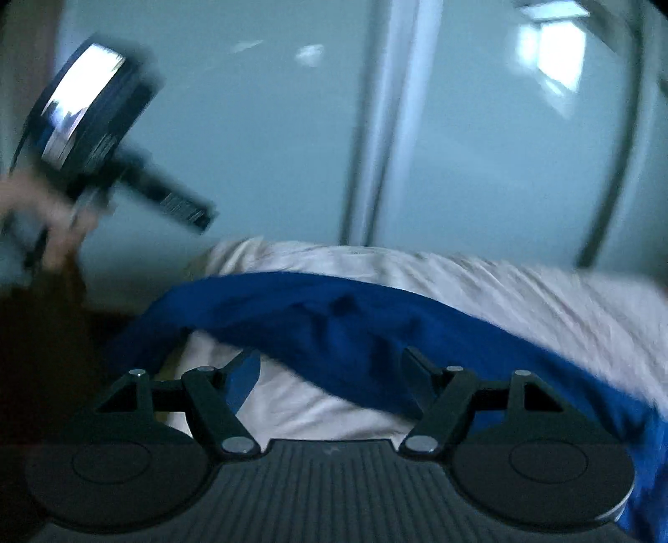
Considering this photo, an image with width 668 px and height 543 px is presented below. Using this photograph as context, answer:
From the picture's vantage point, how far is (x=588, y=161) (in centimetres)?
60.8

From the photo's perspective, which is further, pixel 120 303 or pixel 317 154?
pixel 120 303

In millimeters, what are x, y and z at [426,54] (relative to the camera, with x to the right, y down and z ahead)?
(190, -457, 488)

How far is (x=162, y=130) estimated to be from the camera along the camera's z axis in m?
0.541

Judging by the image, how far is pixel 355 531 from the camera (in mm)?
35

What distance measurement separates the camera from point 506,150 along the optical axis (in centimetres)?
61.0

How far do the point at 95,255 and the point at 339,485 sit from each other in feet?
3.024

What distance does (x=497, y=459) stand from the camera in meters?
0.046

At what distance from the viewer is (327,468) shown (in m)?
0.049

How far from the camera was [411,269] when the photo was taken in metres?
0.348

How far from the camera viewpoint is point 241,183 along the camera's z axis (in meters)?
0.631

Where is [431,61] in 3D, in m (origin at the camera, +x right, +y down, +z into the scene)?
(0.201, -0.447, 0.498)

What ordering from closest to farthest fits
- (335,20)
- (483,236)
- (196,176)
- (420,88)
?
1. (335,20)
2. (420,88)
3. (196,176)
4. (483,236)

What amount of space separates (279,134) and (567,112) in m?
0.725

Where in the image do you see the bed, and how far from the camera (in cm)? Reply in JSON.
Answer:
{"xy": [521, 292], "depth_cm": 33.9}

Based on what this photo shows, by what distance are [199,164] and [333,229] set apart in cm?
33.9

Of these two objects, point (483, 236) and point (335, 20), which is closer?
point (335, 20)

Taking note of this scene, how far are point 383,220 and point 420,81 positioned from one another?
32.4cm
